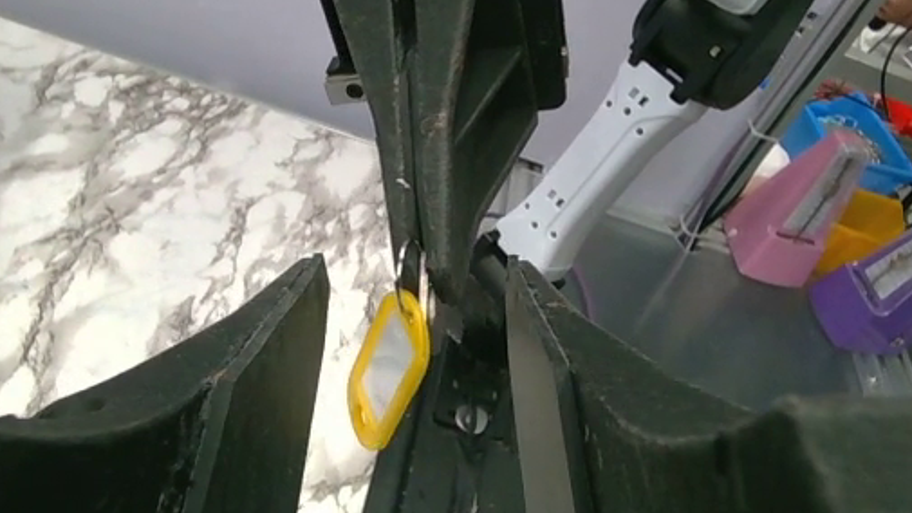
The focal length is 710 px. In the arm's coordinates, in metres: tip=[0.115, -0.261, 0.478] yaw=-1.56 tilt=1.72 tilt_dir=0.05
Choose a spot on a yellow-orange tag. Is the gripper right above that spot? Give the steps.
Yellow-orange tag: at (390, 365)
Spot straight below the gripper: (396, 331)
Gap right in the image ≈ 0.001 m
Gap up in the image ≈ -0.003 m
Image right, in the arm's axes = (cos(yaw), sin(yaw)) = (cos(-1.56), sin(-1.56)) = (0.011, -1.000)
Image up, in the arm's axes = (-sin(yaw), cos(yaw)) = (1.000, 0.011)
Move = gap right * image right + gap up * image up = 0.001 * (0.011, -1.000) + (-0.003) * (1.000, 0.011) = (-0.003, -0.001) m
New position = tip + move = (0.115, -0.261) + (-0.003, -0.001) = (0.112, -0.262) m
Length of the move = sqrt((-0.003)^2 + (-0.001)^2) = 0.003 m
Lined up (within 0.02 m)? 0.003 < 0.02, so yes
